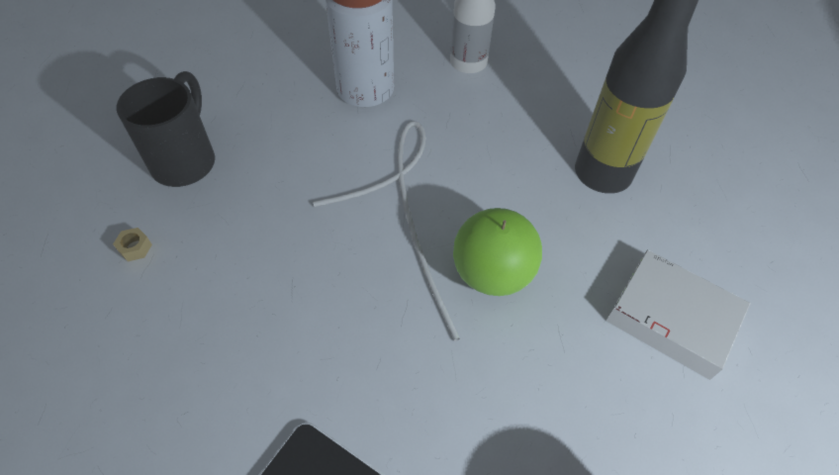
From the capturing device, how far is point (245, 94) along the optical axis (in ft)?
2.170

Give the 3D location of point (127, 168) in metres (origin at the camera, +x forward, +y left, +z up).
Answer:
(0.598, 0.295, 0.069)

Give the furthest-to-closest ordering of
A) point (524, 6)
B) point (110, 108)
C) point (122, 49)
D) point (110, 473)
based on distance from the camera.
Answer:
point (524, 6) > point (122, 49) > point (110, 108) > point (110, 473)

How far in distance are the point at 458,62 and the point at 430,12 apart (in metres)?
0.114

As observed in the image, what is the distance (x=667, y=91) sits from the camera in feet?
1.586

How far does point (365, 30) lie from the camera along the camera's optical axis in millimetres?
565

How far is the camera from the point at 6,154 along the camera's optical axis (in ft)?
1.985

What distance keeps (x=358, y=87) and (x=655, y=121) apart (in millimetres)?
296

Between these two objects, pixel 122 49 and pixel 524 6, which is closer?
pixel 122 49

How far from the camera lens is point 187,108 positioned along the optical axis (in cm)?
53.3

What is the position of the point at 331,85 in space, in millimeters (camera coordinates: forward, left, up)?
(672, 99, 172)

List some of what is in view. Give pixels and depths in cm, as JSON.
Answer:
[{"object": "mug", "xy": [171, 141], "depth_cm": 53.7}]

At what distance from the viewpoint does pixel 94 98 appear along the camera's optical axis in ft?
2.143

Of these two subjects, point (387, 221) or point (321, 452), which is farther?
point (387, 221)

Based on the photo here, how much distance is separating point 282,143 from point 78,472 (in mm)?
345

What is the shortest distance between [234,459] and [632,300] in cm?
34.0

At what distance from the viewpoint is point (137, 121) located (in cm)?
56.6

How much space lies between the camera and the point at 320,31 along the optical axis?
726 millimetres
